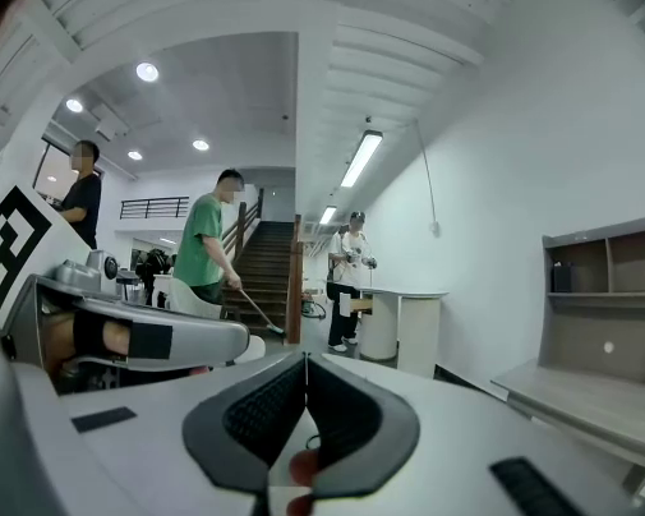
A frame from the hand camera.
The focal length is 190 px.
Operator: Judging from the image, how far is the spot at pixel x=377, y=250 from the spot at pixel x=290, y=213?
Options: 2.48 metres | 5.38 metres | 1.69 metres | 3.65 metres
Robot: 3.65 metres
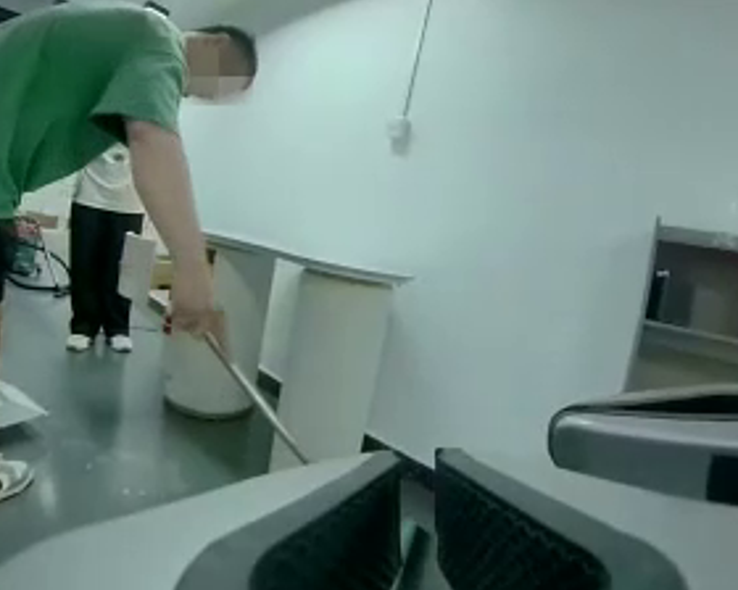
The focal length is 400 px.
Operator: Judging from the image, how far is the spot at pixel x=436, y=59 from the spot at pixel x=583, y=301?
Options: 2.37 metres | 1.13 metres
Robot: 1.13 metres
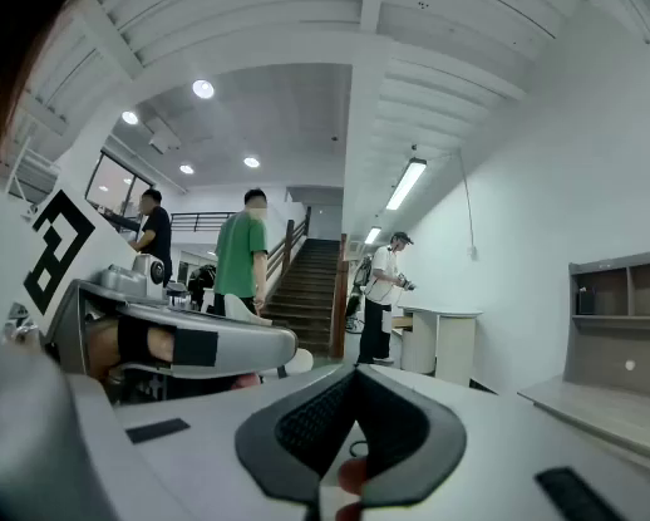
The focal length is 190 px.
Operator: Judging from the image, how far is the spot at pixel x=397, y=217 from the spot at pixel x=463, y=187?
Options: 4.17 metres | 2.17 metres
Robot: 2.17 metres
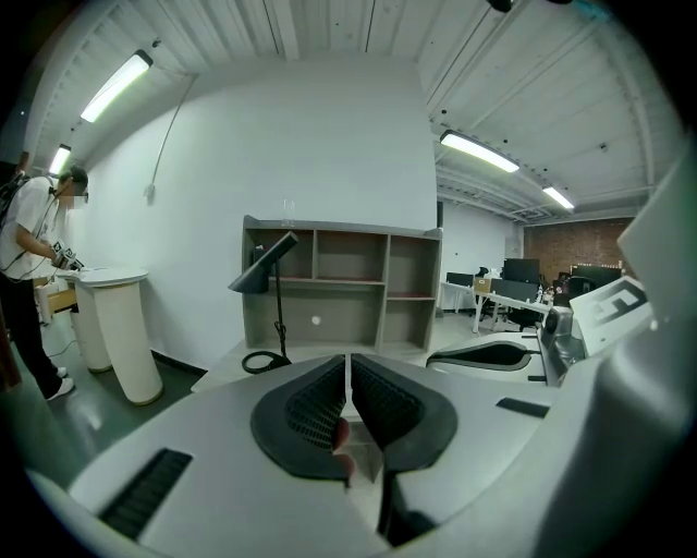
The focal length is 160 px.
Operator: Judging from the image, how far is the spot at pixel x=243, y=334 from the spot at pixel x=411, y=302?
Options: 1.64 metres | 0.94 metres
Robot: 0.94 metres
